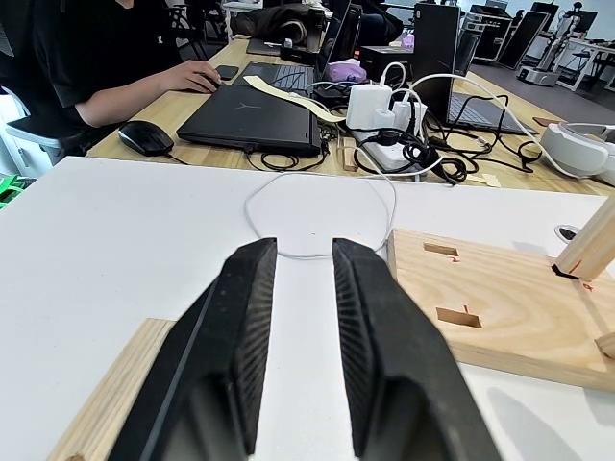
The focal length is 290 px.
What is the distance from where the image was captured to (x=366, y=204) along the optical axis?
41.5 centimetres

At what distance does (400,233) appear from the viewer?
1.086 ft

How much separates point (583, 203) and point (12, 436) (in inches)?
28.75

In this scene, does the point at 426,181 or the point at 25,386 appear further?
the point at 426,181

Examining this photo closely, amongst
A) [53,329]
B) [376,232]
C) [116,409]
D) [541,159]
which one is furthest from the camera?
[541,159]

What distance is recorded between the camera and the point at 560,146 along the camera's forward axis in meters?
0.556

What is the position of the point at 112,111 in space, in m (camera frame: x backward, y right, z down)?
(-0.736, -0.484, -0.316)

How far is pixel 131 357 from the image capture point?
20.2 centimetres

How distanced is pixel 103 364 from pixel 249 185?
0.898ft

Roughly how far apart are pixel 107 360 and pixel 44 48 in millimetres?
860

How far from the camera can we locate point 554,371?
0.231 m

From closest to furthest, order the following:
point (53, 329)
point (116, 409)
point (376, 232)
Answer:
point (116, 409)
point (53, 329)
point (376, 232)

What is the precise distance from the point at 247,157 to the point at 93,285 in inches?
12.18

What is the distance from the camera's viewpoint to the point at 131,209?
1.170ft

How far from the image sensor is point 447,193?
45.7cm

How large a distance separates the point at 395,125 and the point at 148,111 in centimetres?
50.6

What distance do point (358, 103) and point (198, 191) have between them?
0.348 metres

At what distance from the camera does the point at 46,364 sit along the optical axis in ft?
0.702

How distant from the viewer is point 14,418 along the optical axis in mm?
186

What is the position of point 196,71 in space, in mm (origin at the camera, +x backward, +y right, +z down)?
(-734, -273, -416)

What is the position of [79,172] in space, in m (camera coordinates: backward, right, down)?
(-0.405, -0.314, -0.090)

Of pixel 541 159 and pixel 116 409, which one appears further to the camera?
pixel 541 159

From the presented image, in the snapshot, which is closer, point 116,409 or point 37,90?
point 116,409
